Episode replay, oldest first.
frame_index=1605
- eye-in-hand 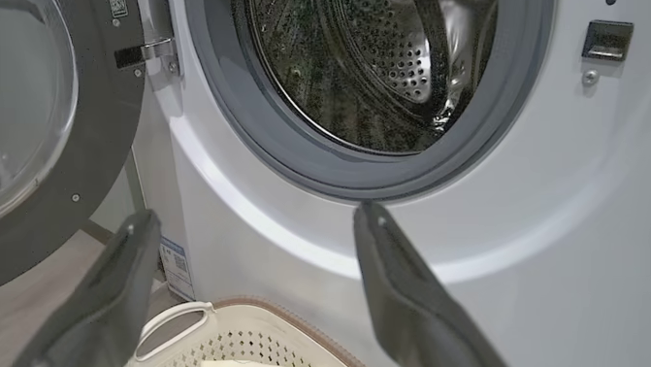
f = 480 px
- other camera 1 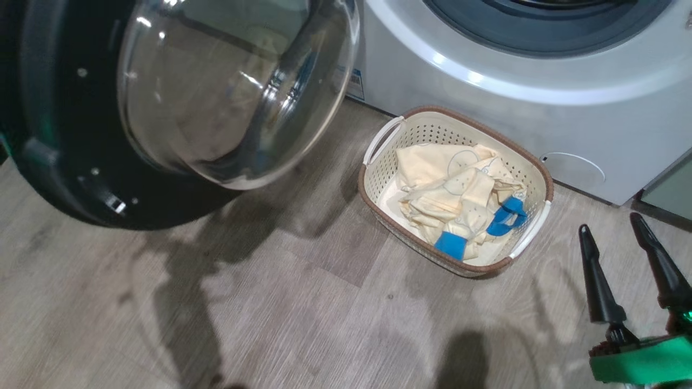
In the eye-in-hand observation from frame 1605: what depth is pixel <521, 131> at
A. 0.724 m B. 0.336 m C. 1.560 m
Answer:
B
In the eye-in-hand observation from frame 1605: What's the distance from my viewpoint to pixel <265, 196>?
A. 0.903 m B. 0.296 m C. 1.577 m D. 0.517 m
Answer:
D
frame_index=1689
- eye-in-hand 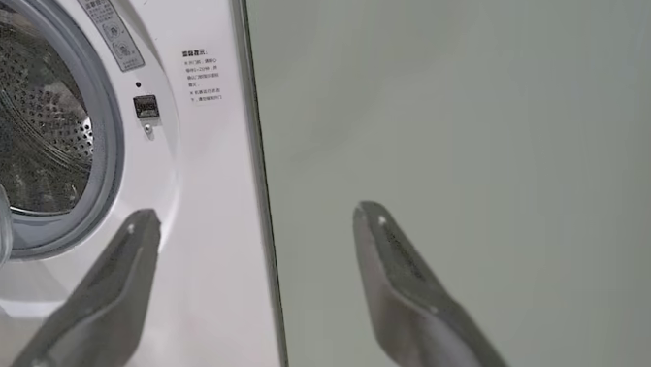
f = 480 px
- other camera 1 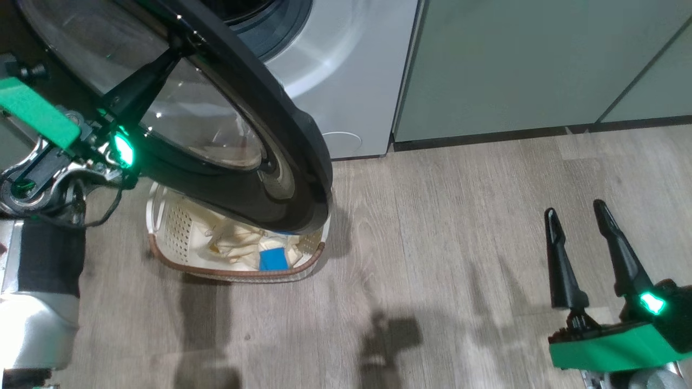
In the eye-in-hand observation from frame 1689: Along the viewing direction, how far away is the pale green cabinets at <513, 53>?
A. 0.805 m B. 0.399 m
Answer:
B
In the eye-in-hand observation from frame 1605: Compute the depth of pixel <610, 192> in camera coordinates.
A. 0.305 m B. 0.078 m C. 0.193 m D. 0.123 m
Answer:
A
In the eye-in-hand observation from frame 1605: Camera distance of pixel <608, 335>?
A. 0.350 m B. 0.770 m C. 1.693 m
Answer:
A
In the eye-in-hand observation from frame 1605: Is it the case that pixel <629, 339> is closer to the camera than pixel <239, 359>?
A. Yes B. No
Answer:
A
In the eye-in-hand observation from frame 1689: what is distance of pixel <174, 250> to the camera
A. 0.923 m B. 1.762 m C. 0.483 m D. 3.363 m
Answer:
C
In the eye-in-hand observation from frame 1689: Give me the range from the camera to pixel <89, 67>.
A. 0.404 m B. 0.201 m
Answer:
A
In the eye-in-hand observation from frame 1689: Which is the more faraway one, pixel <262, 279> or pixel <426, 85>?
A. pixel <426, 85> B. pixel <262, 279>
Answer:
B
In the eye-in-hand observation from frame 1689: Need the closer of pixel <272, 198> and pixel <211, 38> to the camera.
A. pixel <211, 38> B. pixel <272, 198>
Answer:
A
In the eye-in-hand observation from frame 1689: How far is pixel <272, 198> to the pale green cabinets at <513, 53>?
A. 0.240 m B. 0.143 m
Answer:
A
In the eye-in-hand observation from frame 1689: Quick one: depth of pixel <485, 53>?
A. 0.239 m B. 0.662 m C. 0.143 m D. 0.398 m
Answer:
D
